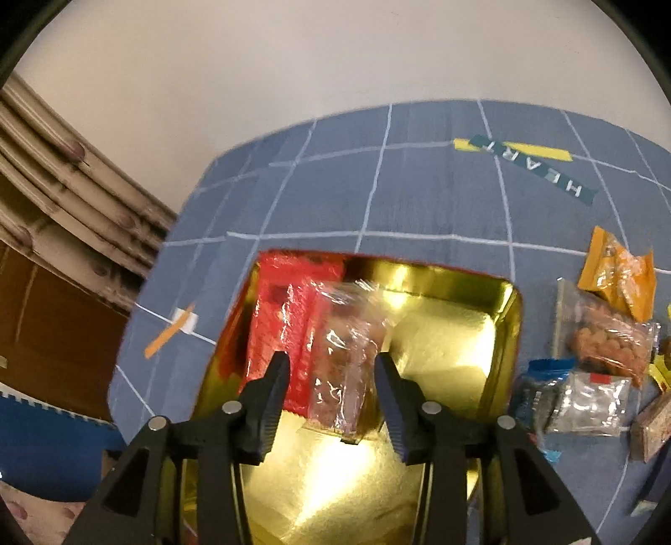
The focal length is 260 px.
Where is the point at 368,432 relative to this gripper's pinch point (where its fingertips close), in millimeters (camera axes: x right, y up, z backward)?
(22, -52, -13)

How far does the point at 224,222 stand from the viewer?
0.332m

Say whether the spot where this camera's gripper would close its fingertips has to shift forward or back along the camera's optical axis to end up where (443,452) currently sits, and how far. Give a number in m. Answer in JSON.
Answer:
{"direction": "back", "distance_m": 0.075}

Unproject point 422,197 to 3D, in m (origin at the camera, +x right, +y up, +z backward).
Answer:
(0.080, 0.082, -0.207)

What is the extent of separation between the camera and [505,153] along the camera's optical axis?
186mm

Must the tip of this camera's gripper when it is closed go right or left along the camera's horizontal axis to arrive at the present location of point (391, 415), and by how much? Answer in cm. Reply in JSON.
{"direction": "right", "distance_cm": 2.0}

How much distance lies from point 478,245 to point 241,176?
1.187 ft

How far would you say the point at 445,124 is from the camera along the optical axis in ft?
0.767

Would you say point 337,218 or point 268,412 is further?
point 337,218

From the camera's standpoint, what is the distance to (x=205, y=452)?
5.2 centimetres

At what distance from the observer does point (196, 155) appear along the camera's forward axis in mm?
507

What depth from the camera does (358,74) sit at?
0.858 ft

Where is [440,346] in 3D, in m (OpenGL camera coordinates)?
(0.069, -0.035, -0.150)

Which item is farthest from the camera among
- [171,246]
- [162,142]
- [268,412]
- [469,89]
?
[162,142]

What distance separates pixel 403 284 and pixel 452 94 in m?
0.296

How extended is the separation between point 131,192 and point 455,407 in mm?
1064

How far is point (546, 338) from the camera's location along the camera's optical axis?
0.121 meters

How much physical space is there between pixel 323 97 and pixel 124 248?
0.841 meters

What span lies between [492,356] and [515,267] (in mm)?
67

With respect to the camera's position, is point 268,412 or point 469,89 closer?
point 268,412

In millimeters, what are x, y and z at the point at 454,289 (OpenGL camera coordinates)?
(71, 1, -136)

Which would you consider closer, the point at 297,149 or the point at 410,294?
the point at 410,294

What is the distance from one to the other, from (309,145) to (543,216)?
11.98 inches

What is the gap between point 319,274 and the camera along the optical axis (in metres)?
0.163

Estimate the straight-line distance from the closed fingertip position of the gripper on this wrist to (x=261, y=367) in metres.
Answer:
0.060

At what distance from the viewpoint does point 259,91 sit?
0.321 metres

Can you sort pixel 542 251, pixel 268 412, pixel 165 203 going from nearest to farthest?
pixel 268 412 → pixel 542 251 → pixel 165 203
